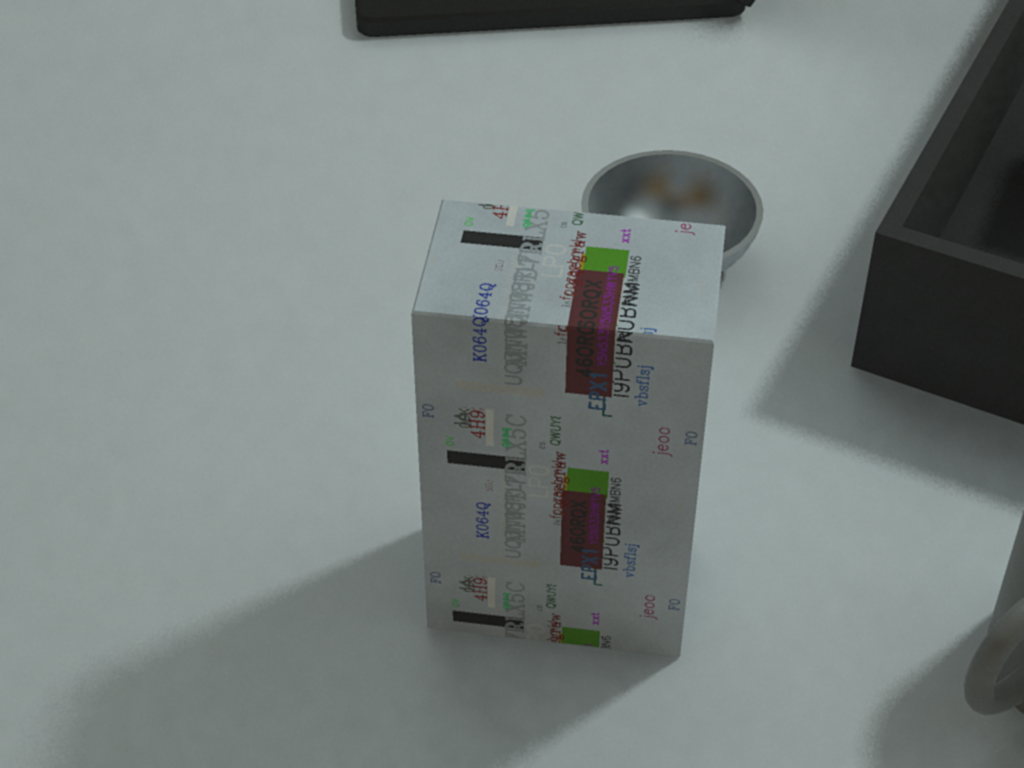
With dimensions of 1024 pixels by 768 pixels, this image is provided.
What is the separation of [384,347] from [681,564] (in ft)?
0.682

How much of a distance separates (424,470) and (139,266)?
0.263 meters

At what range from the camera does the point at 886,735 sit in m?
0.656

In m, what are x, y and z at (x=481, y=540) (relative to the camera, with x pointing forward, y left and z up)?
(0.648, 0.011, -0.055)

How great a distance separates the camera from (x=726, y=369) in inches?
31.00

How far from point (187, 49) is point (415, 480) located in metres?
0.327

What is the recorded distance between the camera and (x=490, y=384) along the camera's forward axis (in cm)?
59.3

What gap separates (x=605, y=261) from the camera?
59.2 cm

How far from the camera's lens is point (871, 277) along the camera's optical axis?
0.752m

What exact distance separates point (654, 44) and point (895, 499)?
0.325 m

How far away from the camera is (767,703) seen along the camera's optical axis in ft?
2.183

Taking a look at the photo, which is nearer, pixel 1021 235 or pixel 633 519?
pixel 633 519

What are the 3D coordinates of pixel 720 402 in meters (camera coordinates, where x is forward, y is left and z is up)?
(0.773, -0.088, -0.008)

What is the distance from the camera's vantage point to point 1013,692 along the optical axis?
0.639 metres

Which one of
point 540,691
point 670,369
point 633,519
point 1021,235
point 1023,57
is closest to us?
point 670,369

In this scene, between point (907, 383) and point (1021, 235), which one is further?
point (1021, 235)

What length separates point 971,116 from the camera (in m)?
0.810
